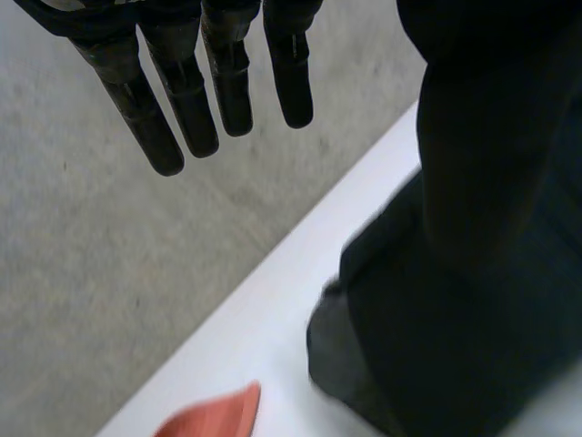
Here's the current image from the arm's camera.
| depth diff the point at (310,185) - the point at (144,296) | 11.1 cm |
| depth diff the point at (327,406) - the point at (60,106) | -24.7 cm |
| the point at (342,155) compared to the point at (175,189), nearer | the point at (175,189) |
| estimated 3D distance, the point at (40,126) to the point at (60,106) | 3.9 cm |
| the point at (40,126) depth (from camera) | 50.1 cm |
